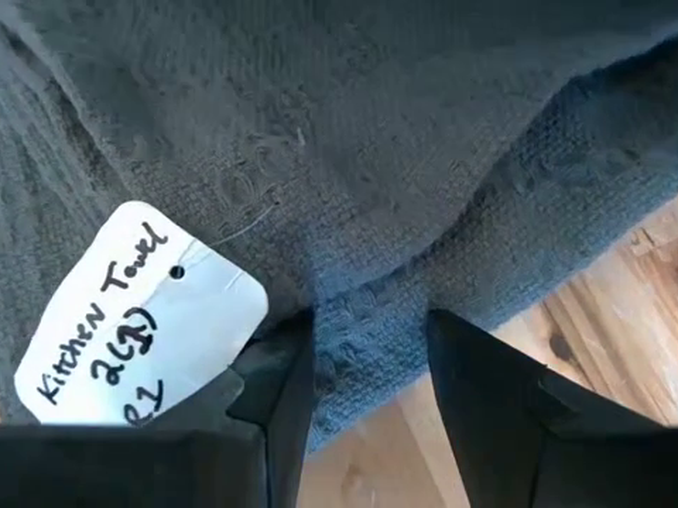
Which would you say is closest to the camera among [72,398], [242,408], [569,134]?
[242,408]

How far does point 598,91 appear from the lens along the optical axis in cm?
14.0

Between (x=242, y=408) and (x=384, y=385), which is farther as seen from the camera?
(x=384, y=385)

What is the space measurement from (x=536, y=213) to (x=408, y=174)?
1.53 inches

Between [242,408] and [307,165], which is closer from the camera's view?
[242,408]

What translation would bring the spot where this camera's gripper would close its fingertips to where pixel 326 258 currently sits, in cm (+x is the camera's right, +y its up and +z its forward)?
(-1.3, 1.8, 0.9)

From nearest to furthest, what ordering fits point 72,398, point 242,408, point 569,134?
point 242,408 < point 72,398 < point 569,134

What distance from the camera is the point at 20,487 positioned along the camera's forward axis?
3.4 centimetres

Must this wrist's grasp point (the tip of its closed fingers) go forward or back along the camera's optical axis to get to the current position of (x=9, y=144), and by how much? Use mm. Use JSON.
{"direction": "forward", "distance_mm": 26}

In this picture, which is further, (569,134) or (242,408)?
(569,134)

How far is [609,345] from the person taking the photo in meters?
0.132

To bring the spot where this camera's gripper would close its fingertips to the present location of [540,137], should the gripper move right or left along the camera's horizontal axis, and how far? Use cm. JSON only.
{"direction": "right", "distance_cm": 5.0}

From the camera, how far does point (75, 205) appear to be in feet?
0.422

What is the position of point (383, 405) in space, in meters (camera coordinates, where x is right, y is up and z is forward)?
(0.012, -0.040, 0.121)

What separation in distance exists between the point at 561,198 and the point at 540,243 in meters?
0.015

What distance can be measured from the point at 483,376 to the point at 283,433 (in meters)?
0.035

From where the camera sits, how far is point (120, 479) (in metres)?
0.034

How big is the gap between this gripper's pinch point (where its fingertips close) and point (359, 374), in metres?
0.017

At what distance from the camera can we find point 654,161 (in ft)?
0.439

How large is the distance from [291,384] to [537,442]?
36mm

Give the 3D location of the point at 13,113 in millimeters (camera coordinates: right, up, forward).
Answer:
(-98, 42, 135)

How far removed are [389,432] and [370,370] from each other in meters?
0.017

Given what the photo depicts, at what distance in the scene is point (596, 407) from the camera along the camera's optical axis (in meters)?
0.063

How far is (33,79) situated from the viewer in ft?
0.441

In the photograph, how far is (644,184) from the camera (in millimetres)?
133

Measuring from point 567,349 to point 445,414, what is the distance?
0.183 ft

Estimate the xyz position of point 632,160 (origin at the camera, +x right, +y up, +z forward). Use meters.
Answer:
(0.086, 0.027, 0.134)
